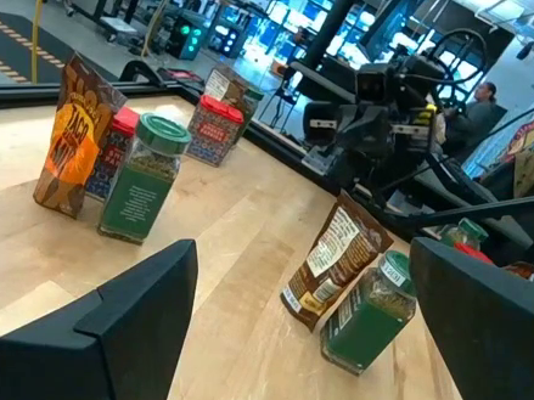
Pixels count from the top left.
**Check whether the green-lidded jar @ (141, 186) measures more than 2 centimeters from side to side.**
Yes.

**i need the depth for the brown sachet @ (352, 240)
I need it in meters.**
Around 0.343 meters.

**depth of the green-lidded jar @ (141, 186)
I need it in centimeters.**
Around 31.6 centimeters.

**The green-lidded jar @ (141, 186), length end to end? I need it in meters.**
Around 0.109 meters.

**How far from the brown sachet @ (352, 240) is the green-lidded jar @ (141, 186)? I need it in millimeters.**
Around 183 millimeters.

